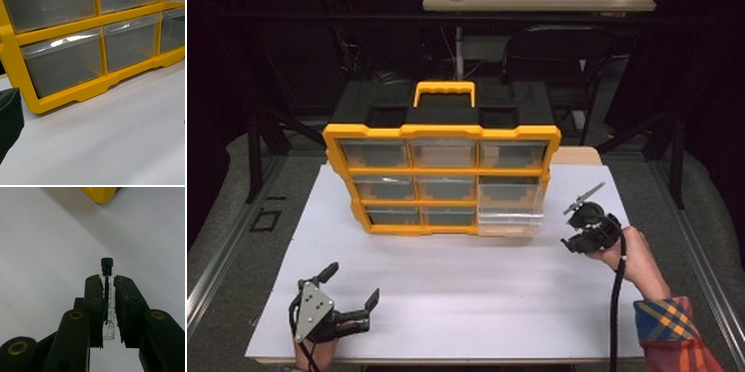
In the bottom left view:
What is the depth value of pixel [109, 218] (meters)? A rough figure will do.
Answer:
0.19 meters
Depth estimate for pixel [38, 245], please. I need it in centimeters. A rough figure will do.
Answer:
18 centimeters
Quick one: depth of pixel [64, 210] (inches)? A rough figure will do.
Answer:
7 inches
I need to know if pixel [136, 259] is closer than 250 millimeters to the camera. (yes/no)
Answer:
yes
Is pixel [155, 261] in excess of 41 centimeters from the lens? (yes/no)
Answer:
no
